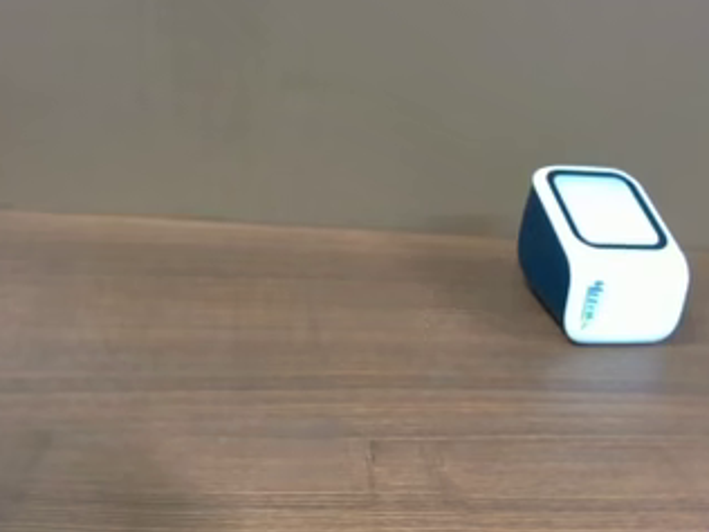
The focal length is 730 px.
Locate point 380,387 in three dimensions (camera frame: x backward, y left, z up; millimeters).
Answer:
(-432, -15, -73)

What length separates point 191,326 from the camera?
470 millimetres

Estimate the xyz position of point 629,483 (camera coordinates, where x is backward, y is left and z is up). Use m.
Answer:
(-0.375, -0.144, -0.114)

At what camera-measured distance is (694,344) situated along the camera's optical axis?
519 mm

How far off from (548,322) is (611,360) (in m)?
0.056

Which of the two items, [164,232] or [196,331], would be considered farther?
[164,232]

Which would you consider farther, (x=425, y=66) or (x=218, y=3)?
(x=425, y=66)

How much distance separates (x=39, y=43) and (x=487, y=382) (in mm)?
407

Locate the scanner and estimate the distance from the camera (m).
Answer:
(604, 254), 0.489 m

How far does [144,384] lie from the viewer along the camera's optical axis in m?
0.410

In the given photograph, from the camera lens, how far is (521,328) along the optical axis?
51.3 cm

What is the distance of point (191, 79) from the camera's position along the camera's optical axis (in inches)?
22.45

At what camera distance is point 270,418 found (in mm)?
394

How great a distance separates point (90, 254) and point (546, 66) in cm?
38.3

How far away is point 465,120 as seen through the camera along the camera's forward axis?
60.6 centimetres

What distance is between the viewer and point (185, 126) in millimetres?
586

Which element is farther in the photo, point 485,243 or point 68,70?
point 485,243
